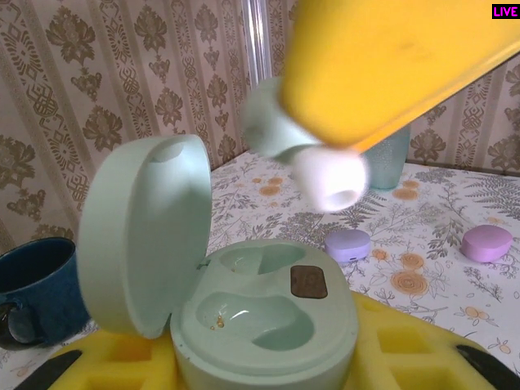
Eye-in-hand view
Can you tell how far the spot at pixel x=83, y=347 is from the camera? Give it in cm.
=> Around 6.2 cm
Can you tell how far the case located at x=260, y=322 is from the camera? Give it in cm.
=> Around 6.5 cm
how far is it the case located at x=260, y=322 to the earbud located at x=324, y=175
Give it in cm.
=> Around 3.4 cm
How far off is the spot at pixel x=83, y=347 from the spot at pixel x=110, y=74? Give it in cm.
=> Around 53.6 cm
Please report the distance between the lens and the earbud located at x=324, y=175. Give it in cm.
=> Around 5.2 cm
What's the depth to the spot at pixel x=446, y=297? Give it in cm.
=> Around 33.9 cm
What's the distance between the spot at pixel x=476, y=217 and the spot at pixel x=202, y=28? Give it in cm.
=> Around 59.8 cm
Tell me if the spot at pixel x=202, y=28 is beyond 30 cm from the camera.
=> Yes
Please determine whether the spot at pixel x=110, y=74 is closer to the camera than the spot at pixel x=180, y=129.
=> Yes
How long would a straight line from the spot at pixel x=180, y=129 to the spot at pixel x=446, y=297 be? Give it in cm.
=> Around 53.3 cm
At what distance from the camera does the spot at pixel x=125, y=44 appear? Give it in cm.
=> Around 51.6 cm
